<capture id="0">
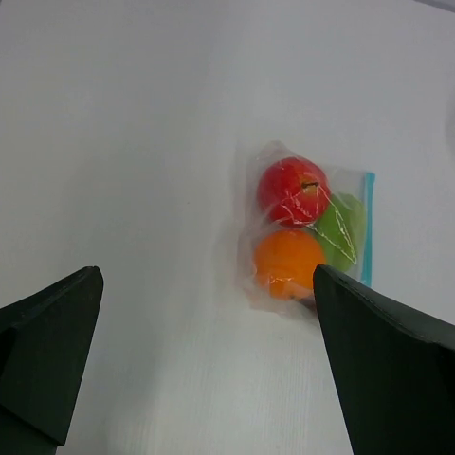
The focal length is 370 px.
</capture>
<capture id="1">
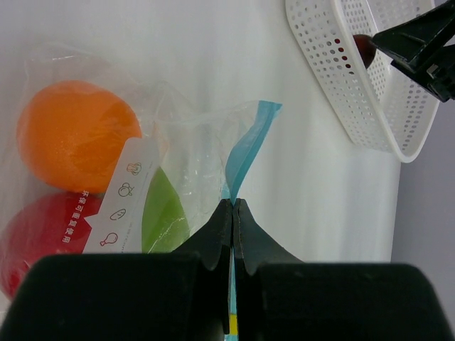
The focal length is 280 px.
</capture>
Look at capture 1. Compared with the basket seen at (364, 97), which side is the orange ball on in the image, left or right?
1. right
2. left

2. left

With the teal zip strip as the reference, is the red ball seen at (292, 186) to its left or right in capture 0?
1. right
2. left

2. left

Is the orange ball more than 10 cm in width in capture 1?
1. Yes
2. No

2. No

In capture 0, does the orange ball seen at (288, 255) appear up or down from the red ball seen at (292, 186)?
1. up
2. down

2. down

